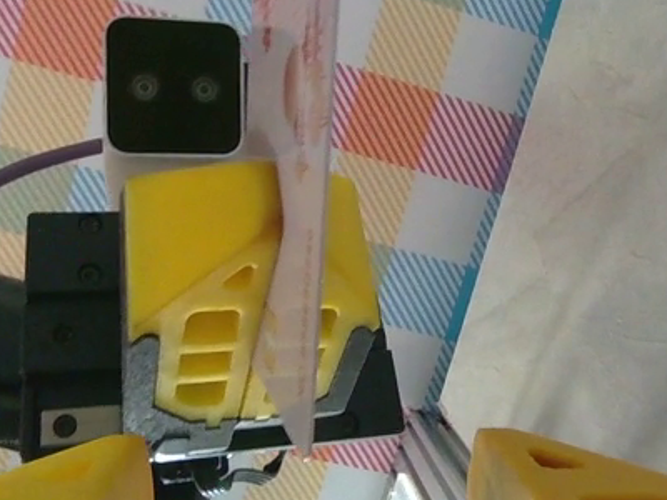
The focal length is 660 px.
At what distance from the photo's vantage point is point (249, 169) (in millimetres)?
118

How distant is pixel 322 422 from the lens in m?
0.176

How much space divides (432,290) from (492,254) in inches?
4.41

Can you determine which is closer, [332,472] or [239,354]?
[239,354]

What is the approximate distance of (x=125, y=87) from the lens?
18.9 cm

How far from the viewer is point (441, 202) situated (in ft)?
2.407

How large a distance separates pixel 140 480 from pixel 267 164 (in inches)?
2.25

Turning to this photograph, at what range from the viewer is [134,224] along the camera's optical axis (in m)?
0.122

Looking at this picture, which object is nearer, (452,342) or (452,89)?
(452,89)

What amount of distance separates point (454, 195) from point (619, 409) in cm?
35.3

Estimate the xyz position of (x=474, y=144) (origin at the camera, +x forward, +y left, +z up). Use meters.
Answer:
(0.728, -0.155, 0.117)

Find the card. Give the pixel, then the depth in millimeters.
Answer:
[300, 150], 107 millimeters

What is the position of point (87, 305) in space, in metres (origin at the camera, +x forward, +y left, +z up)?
(0.173, 0.066, -0.015)

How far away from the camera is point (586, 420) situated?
0.455 meters

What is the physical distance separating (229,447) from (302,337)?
0.069 meters

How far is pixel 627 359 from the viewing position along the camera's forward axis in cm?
42.7

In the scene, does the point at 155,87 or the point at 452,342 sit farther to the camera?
the point at 452,342

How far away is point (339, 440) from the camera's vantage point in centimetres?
17.8
